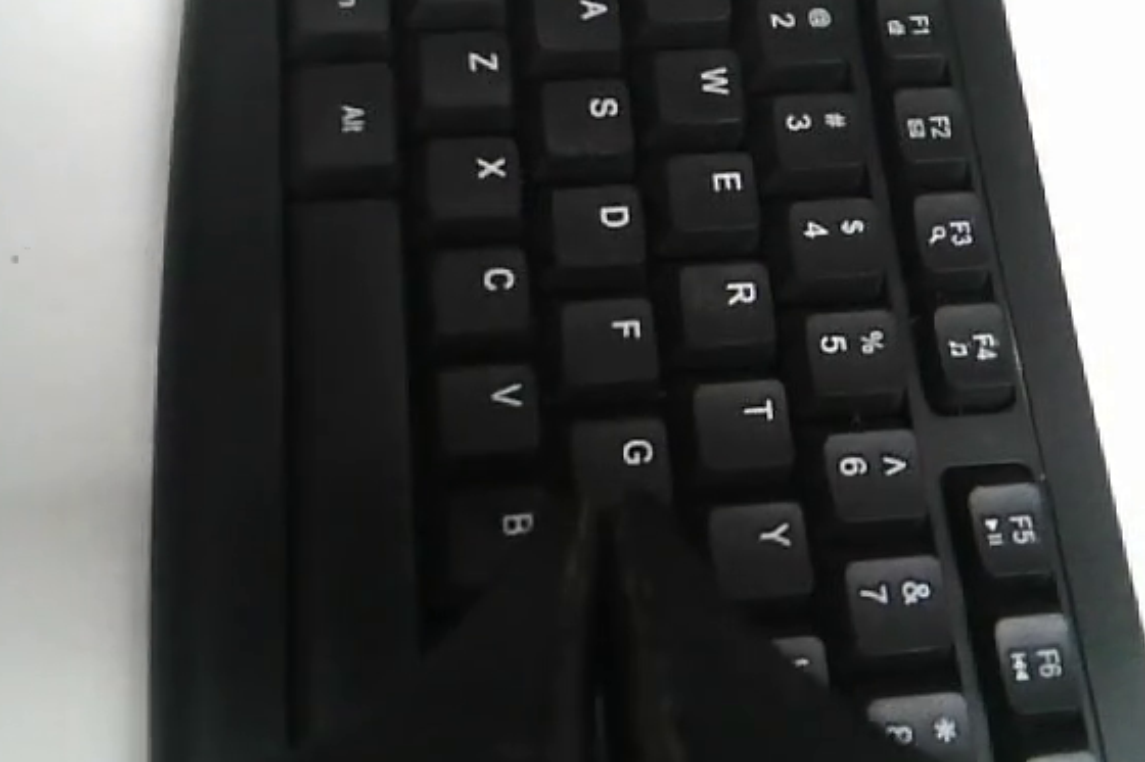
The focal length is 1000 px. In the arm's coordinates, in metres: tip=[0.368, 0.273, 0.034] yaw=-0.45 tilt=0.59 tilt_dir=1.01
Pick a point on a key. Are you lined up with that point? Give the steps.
Key: at (342, 103)
Going straight down, the gripper lands at: (581, 611)
Offset right in the image: about -0.040 m
Offset up in the image: about 0.078 m
Image right, in the arm's axes = (cos(yaw), sin(yaw)) = (cos(-0.45), sin(-0.45)) = (0.900, -0.435)
Image up, in the arm's axes = (-sin(yaw), cos(yaw)) = (0.435, 0.900)
Move = offset right * image right + offset up * image up = -0.040 * (0.900, -0.435) + 0.078 * (0.435, 0.900) = (-0.002, 0.088) m
Target = tip + move = (0.368, 0.273) + (-0.002, 0.088) = (0.366, 0.361) m
Distance to move = sqrt((-0.002)^2 + 0.088^2) = 0.088 m
Lined up (within 0.02 m)? 0.088 >= 0.02, so no
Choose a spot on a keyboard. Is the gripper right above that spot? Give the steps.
Keyboard: at (598, 195)
Going straight down, the gripper lands at: (581, 611)
Offset right in the image: about 0.001 m
Offset up in the image: about 0.064 m
Image right, in the arm's axes = (cos(yaw), sin(yaw)) = (cos(-0.45), sin(-0.45)) = (0.900, -0.435)
Image up, in the arm's axes = (-sin(yaw), cos(yaw)) = (0.435, 0.900)
Move = offset right * image right + offset up * image up = 0.001 * (0.900, -0.435) + 0.064 * (0.435, 0.900) = (0.029, 0.057) m
Target = tip + move = (0.368, 0.273) + (0.029, 0.057) = (0.397, 0.330) m
Distance to move = sqrt(0.029^2 + 0.057^2) = 0.064 m
Lined up (within 0.02 m)? 0.064 >= 0.02, so no
